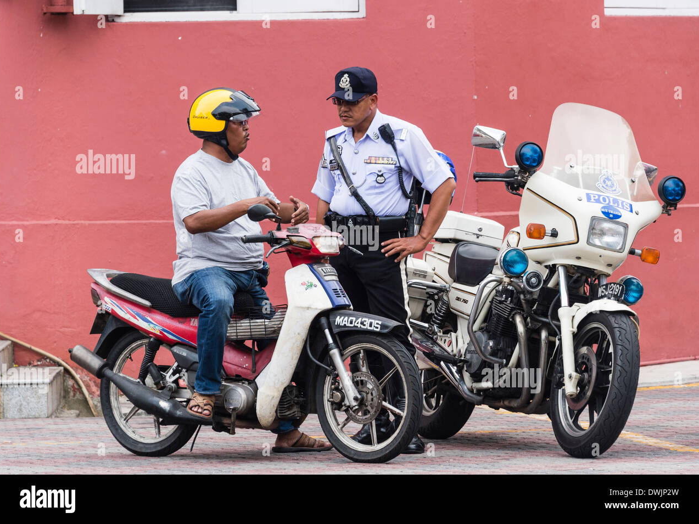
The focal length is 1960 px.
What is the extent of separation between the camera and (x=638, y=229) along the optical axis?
35.7 feet

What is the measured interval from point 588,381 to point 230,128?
8.00ft

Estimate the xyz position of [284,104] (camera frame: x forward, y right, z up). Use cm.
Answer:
(1732, -58, 139)

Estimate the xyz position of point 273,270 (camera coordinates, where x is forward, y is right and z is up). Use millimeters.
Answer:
(17182, -670, -77)

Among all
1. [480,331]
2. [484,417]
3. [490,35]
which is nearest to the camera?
[480,331]

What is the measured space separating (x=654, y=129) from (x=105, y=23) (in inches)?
207

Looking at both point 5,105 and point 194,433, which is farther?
point 5,105

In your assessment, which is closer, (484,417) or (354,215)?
(354,215)

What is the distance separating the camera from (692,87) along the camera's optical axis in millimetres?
18552

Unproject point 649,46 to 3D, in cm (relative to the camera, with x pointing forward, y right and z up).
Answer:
(1834, 282, 202)

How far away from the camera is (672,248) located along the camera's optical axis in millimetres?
18328

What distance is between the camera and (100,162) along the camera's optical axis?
55.6 ft

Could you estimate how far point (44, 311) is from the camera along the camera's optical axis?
16.7 meters

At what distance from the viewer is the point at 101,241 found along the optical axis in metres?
16.9

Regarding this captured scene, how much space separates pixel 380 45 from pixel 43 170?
317 centimetres

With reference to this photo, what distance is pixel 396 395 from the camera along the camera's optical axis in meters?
10.4

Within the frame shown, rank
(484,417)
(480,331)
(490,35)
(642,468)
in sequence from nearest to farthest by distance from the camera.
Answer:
(642,468), (480,331), (484,417), (490,35)

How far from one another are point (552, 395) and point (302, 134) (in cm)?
679

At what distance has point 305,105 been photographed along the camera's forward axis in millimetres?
17361

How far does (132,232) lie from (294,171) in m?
1.55

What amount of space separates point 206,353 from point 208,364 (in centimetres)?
8

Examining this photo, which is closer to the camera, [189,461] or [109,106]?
[189,461]

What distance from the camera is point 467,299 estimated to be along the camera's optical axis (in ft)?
39.9
